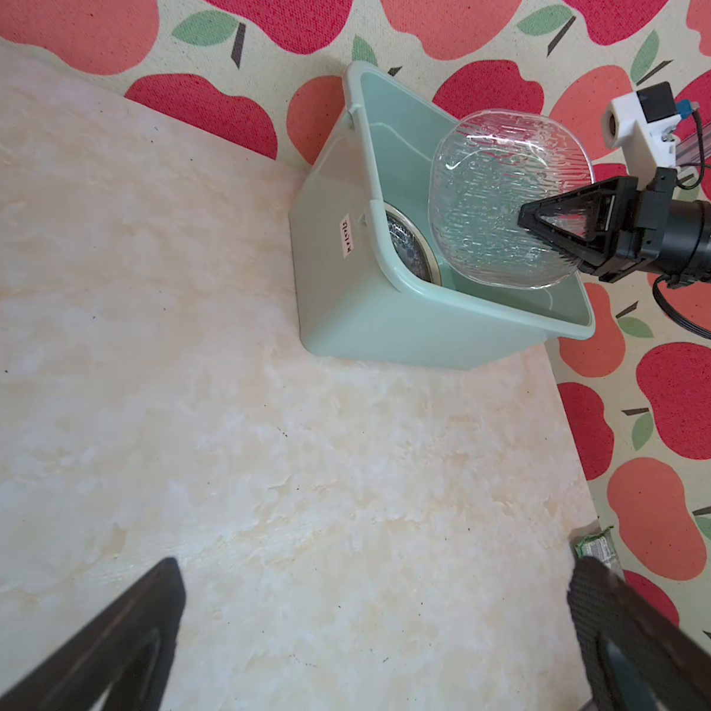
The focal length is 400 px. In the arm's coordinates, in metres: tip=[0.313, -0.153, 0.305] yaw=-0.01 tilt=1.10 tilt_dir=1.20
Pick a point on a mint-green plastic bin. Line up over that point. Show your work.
Mint-green plastic bin: pixel (404, 332)
Going straight down, the gripper lands at: (155, 589)
Error right in the image ≈ 0.174 m
Error up in the image ≈ 0.225 m
Image right, in the arm's axes = (cos(yaw), sin(yaw)) = (cos(-0.01), sin(-0.01)) = (1.000, -0.010)
Image up, in the arm's axes = (-sin(yaw), cos(yaw)) = (0.010, 1.000)
Move = error right × image right + error up × image up = 0.174 × (1.000, -0.010) + 0.225 × (0.010, 1.000) = (0.176, 0.223) m
New position = tip + move = (0.313, -0.153) + (0.176, 0.223) = (0.489, 0.070) m
Length of the move = √(0.176² + 0.223²) = 0.284 m
Lined up before the move (within 0.02 m)? 0.284 ≥ 0.02, so no
